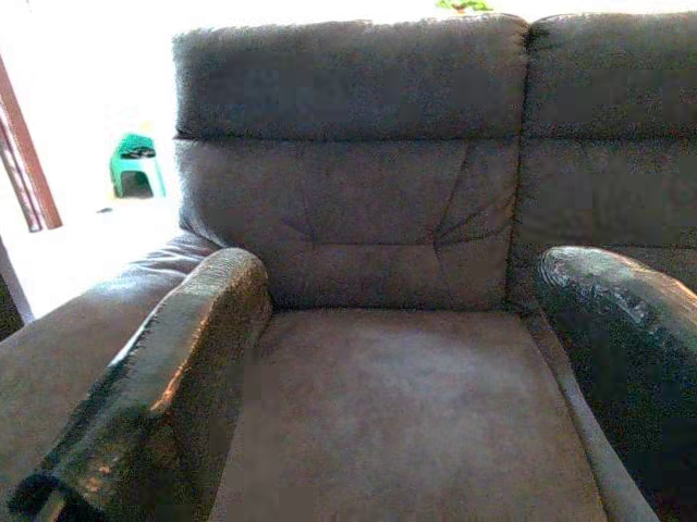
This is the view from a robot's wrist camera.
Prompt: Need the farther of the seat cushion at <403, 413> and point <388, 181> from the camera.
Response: Point <388, 181>.

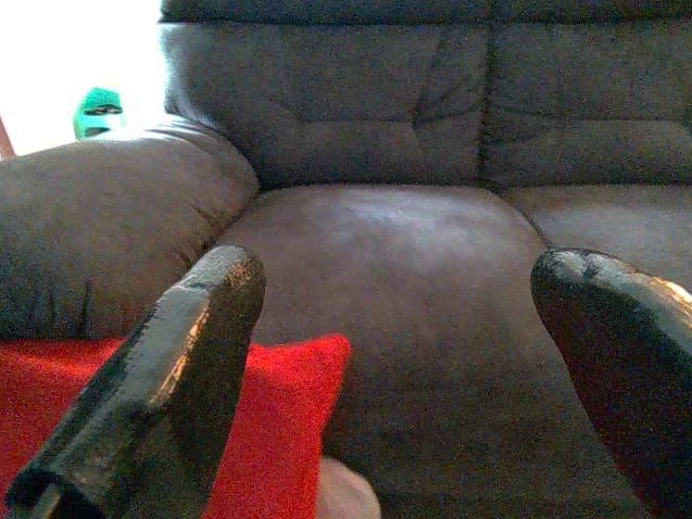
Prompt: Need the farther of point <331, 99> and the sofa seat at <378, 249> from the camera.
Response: Point <331, 99>.

